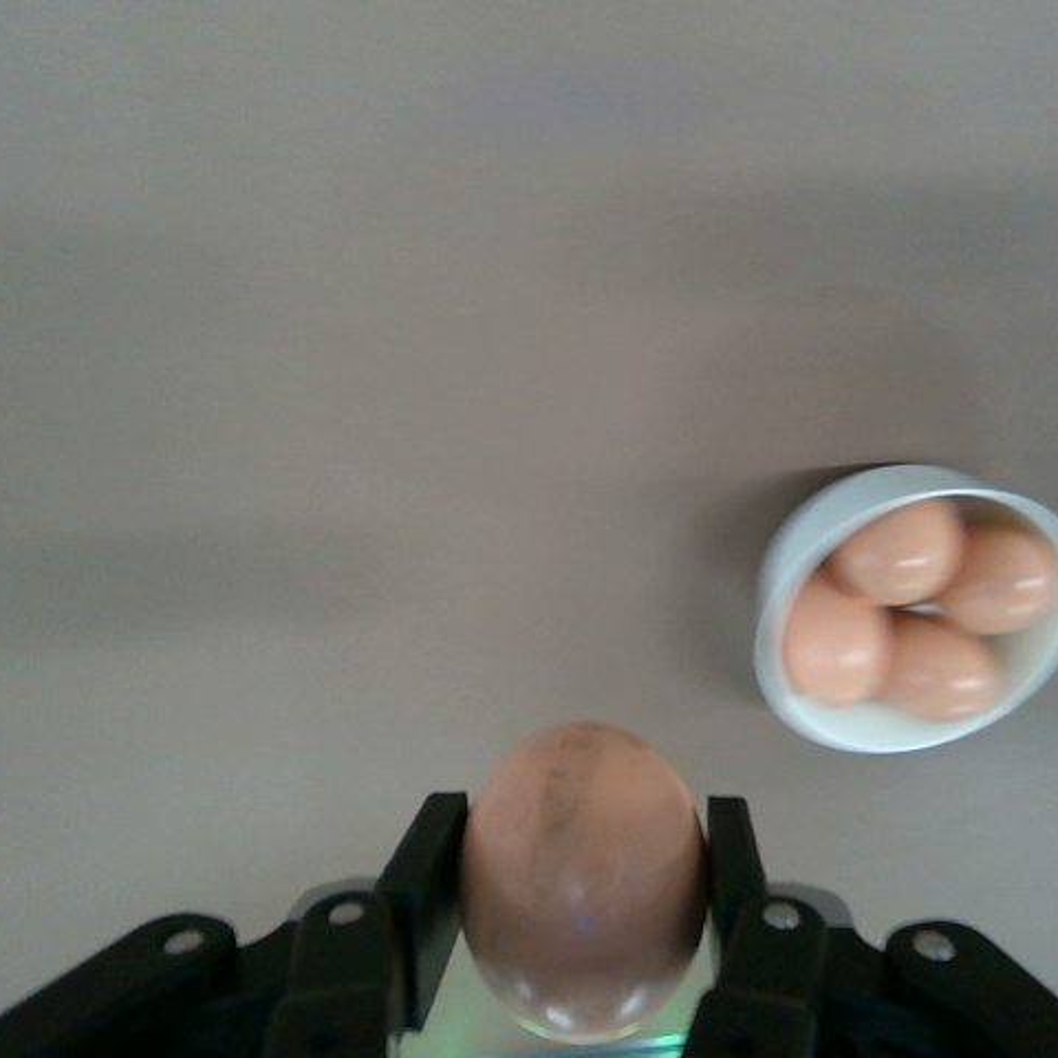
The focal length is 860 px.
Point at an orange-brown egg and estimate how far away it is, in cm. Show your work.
Position in the image: (1006, 583)
Edge pixels: (982, 634), (1028, 531)
Size in the image = √((1028 - 982)² + (634 - 531)²) = 113 px
True size ≈ 4.0 cm
Distance = focal length × true size / size in the image = 860 × 4.0 / 113 = 30.4 cm
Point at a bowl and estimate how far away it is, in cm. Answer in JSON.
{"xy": [854, 501], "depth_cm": 29.3}
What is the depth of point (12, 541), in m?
0.300
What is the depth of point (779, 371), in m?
0.300
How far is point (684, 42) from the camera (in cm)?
24.8
